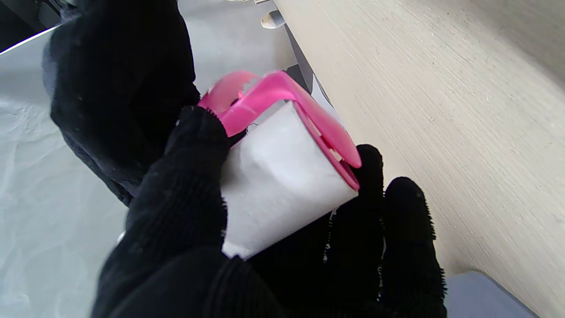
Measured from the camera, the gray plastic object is 22.5 centimeters away.
